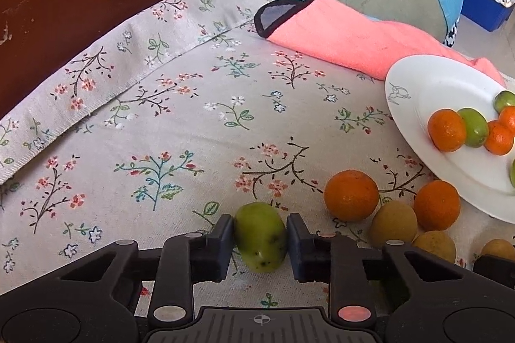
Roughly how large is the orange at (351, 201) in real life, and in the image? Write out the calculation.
Real size ≈ 3.0 cm
Edges: (351, 169), (351, 222)
Size in the image = 222 - 169 = 53 px
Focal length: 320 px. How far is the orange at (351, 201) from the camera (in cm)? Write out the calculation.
Distance = focal length × real size / size in the image = 320 × 3.0 / 53 = 18.1 cm
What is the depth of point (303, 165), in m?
0.204
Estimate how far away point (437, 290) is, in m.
0.063
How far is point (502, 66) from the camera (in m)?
1.081
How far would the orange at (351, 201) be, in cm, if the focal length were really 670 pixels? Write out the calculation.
Distance = focal length × real size / size in the image = 670 × 3.0 / 53 = 37.9 cm
